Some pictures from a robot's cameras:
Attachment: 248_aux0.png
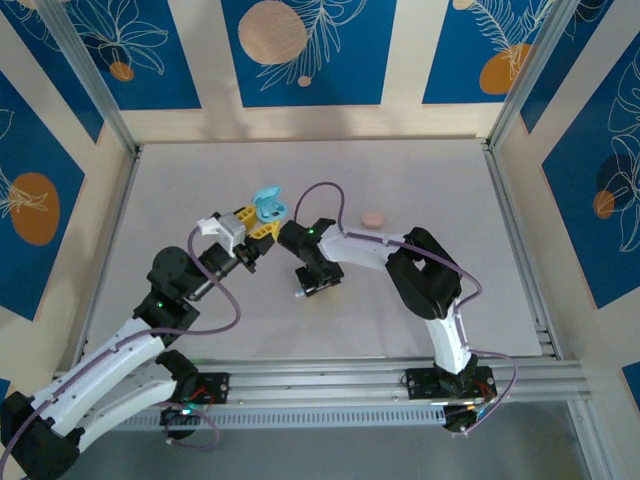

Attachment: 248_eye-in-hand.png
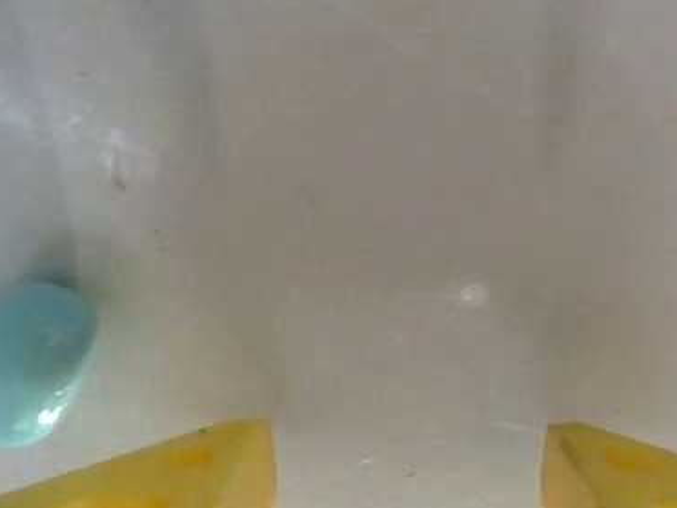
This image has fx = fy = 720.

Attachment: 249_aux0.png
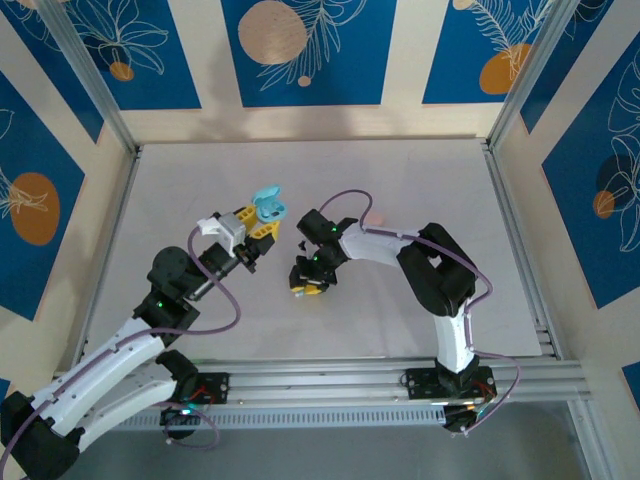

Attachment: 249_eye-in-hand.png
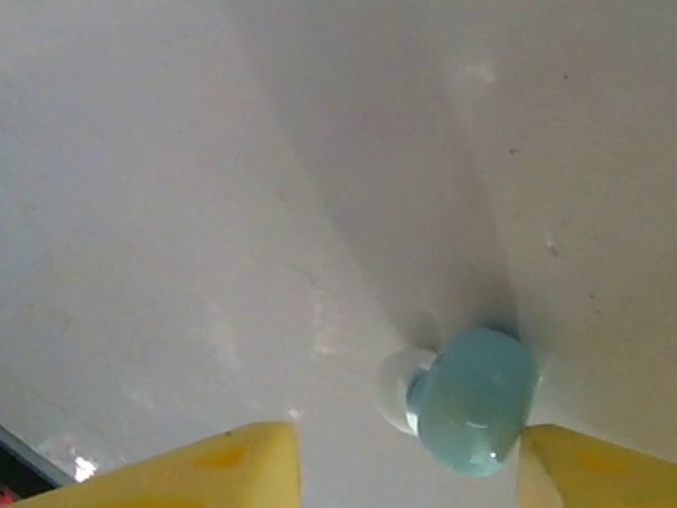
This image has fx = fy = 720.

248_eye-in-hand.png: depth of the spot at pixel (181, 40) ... 0.074m
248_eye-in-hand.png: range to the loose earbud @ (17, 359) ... 0.088m
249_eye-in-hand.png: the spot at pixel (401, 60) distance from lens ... 0.079m
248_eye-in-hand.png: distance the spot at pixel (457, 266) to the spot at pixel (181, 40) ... 0.040m
